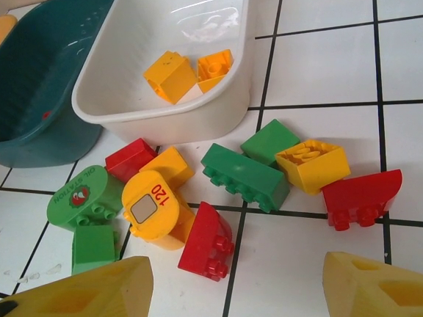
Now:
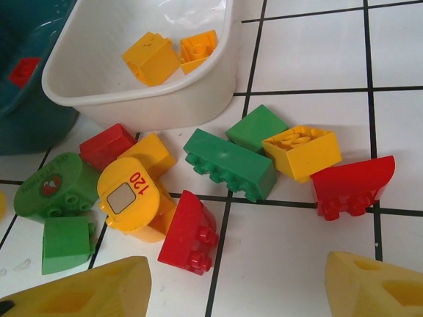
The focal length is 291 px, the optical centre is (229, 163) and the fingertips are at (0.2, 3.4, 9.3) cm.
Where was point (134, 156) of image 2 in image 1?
[155, 169]
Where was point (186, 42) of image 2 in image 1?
[203, 60]
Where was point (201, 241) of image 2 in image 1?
[218, 249]
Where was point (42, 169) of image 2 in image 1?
[71, 180]
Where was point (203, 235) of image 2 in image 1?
[220, 244]
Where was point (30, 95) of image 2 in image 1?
[61, 112]
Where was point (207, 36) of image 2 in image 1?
[222, 55]
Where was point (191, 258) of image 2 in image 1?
[208, 265]
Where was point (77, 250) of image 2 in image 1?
[103, 256]
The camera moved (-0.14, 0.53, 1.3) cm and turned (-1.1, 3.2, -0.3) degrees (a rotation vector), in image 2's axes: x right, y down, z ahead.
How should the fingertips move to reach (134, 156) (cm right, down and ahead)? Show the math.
In image 1: (155, 169)
Lens distortion: small
Corrected for the turn = (155, 169) rotated by (1.1, -3.2, 0.3) degrees = (137, 163)
Disparity in y = 163 − 156 = 7 px, too small to triangulate
Estimated depth ≈ 23.6 cm
Right of the camera = (x − centre x) × depth / focal length = (134 − 229) × 23.6 / 291 = -7.7 cm
Down from the camera = (y − centre y) × depth / focal length = (156 − 163) × 23.6 / 291 = -0.6 cm
Offset = (right, down, depth) − fingertips = (-7.7, -0.6, 23.6) − (0.2, 3.4, 9.3) = (-7.9, -4.0, 14.3) cm
If I closed now, would that point be between the fingertips? no
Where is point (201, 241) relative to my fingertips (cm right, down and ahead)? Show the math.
In image 1: (218, 249)
Lens distortion: small
Corrected for the turn = (218, 249) rotated by (1.1, -3.2, 0.3) degrees = (201, 243)
Disparity in y = 243 − 241 = 2 px, too small to triangulate
Estimated depth ≈ 18.4 cm
Right of the camera = (x − centre x) × depth / focal length = (201 − 229) × 18.4 / 291 = -1.8 cm
Down from the camera = (y − centre y) × depth / focal length = (241 − 163) × 18.4 / 291 = 4.9 cm
Offset = (right, down, depth) − fingertips = (-1.8, 4.9, 18.4) − (0.2, 3.4, 9.3) = (-2.0, 1.5, 9.1) cm
If I closed now, would that point be between the fingertips? no
